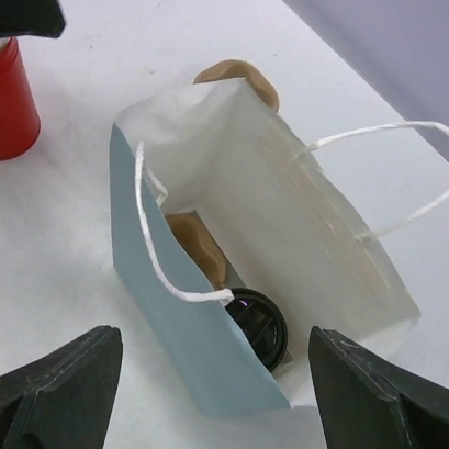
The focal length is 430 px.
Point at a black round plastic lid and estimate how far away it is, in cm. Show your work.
Pixel: (254, 311)
Edge pixels: (238, 288), (283, 356)
Apparent size = sqrt((283 - 238)^2 + (356 - 288)^2) = 82 px
Real size ≈ 7.6 cm
Distance from the camera = focal length * real size / apparent size = 430 * 7.6 / 82 = 39.9 cm
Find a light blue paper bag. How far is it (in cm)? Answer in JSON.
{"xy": [229, 163], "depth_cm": 39.1}
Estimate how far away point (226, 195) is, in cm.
42.9
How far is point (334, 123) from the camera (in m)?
0.660
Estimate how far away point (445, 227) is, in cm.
63.4
